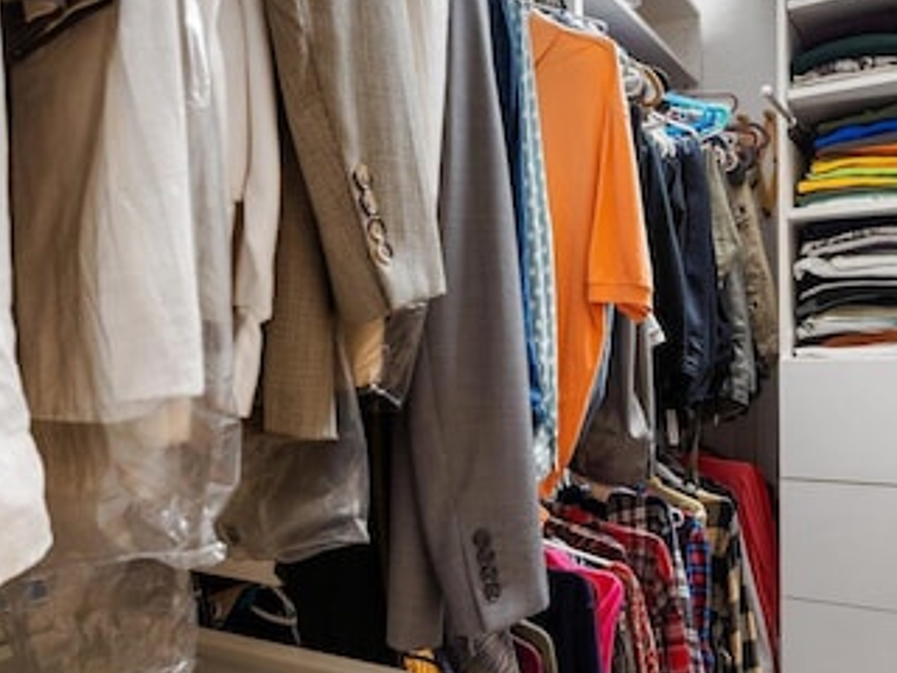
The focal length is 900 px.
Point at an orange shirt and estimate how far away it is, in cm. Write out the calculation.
Pixel: (590, 206)
Endpoints: (556, 480), (578, 32)
Span in the image = √((578 − 556)² + (480 − 32)²) = 449 px
True span ≈ 62.8 cm
Distance from the camera = focal length × true span / span in the image = 900 × 62.8 / 449 = 125.9 cm
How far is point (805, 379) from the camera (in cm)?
184.4
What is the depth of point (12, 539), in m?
0.60
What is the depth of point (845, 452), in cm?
181.1
